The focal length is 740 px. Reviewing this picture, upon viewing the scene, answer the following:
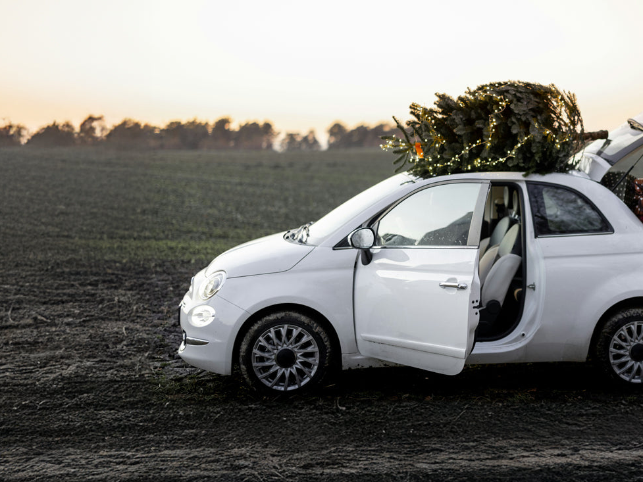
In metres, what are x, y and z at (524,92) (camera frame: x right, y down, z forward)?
(1.74, -1.28, 6.26)

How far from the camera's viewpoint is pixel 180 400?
232 inches

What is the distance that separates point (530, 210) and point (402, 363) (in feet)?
5.29

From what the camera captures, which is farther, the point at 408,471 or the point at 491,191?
the point at 491,191

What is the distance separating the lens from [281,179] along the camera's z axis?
4887cm

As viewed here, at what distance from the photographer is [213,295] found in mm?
5818

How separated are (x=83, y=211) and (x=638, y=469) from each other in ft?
79.9

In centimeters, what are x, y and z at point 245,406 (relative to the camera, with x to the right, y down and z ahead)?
(-57, 126, 570)

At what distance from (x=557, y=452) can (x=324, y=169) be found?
55997 millimetres

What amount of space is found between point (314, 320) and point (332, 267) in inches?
17.1

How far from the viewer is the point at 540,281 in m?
5.72

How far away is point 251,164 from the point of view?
61155 mm

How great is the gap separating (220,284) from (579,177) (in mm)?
3037

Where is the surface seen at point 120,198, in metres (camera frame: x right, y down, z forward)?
(-8.55, -1.80, 31.94)

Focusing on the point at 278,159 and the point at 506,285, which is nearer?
the point at 506,285

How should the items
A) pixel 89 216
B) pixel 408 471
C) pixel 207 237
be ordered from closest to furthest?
pixel 408 471, pixel 207 237, pixel 89 216

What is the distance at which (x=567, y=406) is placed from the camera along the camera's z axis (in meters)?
5.64

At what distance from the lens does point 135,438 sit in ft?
16.7

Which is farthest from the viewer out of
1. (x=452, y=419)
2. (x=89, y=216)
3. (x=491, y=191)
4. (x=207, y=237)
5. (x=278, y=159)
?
(x=278, y=159)

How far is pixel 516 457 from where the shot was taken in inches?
186

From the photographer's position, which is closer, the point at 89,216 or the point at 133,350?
the point at 133,350

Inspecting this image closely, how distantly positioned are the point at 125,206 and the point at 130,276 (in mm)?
16708

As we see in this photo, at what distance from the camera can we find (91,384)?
20.8ft
